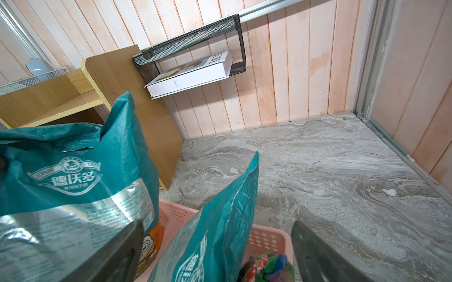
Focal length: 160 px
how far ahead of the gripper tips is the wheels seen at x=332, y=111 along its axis The camera can't see the wheels from here.
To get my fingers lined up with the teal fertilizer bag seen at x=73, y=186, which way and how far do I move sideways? 16.5 cm to the left.
